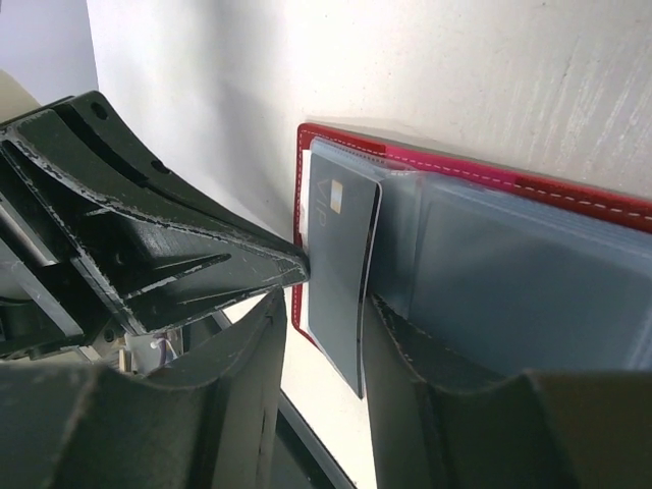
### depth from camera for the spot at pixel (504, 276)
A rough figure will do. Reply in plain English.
About 10 cm.

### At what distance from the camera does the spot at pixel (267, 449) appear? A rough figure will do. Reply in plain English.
Depth: 12 cm.

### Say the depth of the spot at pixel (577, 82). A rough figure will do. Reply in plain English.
Around 9 cm.

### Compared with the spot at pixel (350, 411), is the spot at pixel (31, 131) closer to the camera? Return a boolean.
True

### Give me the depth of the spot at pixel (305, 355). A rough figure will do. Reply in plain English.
Maybe 21 cm.

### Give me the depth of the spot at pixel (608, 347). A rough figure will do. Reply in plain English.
The spot at pixel (608, 347) sits about 9 cm away.

